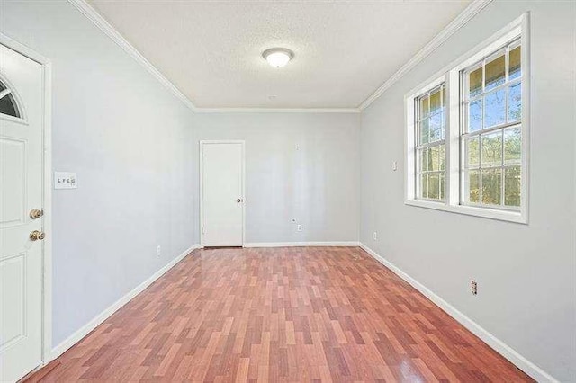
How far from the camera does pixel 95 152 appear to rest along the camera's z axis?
257cm

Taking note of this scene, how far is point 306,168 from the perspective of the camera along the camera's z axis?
19.0 feet

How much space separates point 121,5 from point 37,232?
5.96 ft

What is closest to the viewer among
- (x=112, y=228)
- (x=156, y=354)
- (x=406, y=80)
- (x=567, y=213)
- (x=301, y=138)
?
(x=567, y=213)

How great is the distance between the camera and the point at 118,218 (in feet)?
9.62

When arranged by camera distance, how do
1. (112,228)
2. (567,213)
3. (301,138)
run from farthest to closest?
(301,138) → (112,228) → (567,213)

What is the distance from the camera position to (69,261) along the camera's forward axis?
7.31ft

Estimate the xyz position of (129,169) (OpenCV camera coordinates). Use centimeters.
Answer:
(-167, -23, 317)

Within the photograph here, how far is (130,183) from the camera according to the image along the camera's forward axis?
321cm

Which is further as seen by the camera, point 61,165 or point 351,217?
point 351,217

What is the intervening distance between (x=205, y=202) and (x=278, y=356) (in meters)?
4.01

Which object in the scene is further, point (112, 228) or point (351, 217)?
point (351, 217)

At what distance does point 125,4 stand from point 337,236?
4718 mm

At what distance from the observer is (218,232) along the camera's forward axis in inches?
225

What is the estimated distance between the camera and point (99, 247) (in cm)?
261

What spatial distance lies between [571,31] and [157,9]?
2.78m

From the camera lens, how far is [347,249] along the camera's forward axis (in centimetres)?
550

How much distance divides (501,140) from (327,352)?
204cm

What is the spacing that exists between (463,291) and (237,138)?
4385mm

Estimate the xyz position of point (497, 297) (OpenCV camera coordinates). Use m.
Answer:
(1.49, 0.75, 2.16)

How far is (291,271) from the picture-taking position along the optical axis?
4.14 m

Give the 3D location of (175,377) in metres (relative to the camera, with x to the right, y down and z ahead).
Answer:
(-0.69, 1.15, 1.87)

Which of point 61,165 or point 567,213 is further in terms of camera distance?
point 61,165
